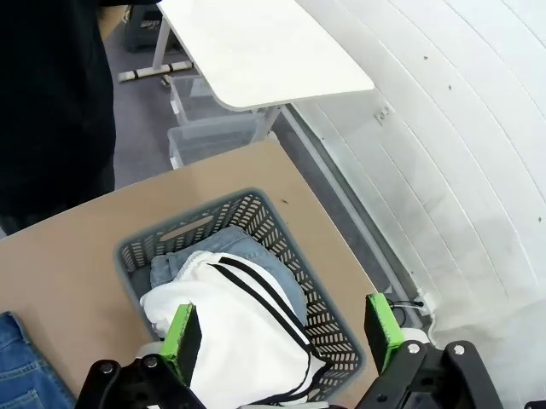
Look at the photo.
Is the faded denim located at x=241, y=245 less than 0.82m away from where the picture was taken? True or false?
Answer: true
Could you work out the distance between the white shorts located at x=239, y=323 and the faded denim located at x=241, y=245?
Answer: 0.15m
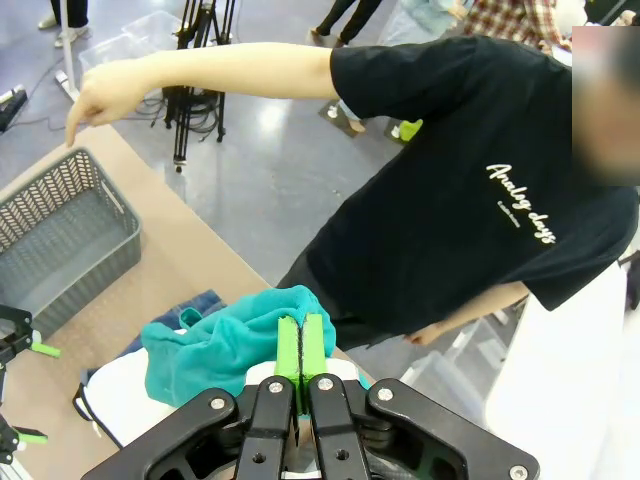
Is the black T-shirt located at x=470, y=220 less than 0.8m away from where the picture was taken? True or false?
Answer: true
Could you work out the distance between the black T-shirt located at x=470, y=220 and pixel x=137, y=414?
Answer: 0.57m
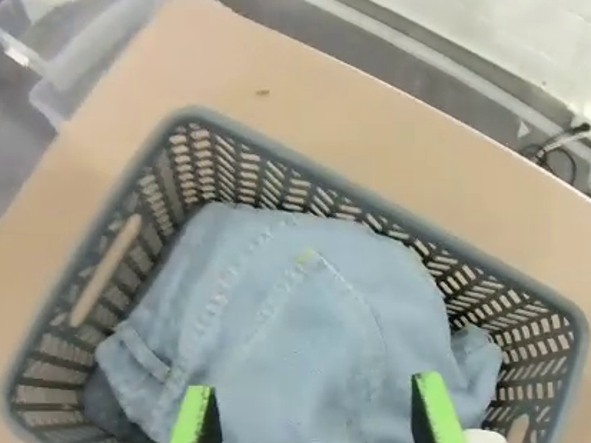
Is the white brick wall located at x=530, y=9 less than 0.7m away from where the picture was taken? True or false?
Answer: false
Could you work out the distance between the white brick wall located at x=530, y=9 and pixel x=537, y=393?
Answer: 1.36m
